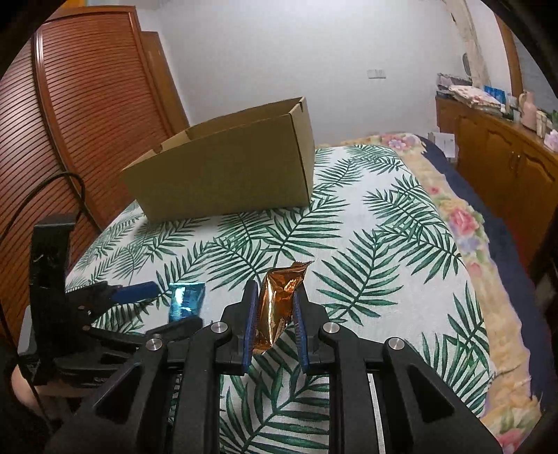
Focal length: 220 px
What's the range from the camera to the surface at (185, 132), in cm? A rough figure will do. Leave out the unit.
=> 47
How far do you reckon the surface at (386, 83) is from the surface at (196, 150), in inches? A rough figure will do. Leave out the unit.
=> 80
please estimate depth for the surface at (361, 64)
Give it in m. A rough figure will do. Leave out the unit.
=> 1.35
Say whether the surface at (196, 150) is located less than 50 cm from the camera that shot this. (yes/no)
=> Yes.
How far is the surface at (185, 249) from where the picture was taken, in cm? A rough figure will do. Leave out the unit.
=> 28
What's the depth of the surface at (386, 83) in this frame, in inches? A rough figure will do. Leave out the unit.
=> 55
